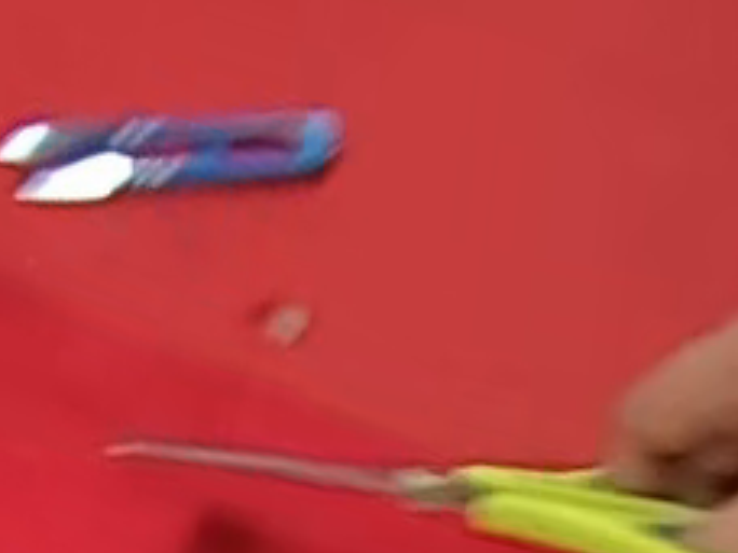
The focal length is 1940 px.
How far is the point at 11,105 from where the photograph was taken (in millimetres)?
676

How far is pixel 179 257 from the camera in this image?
2.078ft

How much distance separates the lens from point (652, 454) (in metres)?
0.523

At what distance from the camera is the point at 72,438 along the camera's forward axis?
51.0cm

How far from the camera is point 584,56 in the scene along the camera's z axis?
0.735 meters

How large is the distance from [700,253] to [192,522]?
1.003 ft

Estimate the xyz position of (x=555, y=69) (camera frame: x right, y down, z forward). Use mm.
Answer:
(69, -77, 735)

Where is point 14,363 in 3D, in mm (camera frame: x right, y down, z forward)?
(-98, 24, 533)

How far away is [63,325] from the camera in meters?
0.562

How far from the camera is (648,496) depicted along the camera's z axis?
0.523m

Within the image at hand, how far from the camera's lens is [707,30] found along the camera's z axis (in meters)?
0.727

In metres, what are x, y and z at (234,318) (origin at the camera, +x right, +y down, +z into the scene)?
(-0.041, 0.013, 0.591)

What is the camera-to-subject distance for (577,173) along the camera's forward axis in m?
0.741
